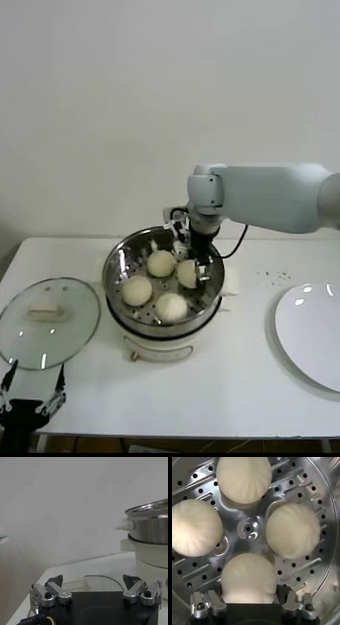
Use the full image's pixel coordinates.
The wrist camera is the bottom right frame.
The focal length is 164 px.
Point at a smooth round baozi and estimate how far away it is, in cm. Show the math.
Pixel: (247, 578)
Endpoints: (221, 578), (277, 578)
Size in pixels = 277 - 221 = 56 px
Real size ~ 7.9 cm
Depth = focal length * real size / size in pixels = 164 * 7.9 / 56 = 23.1 cm
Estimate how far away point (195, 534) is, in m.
0.201
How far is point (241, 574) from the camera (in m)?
0.228
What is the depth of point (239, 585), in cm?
22.3
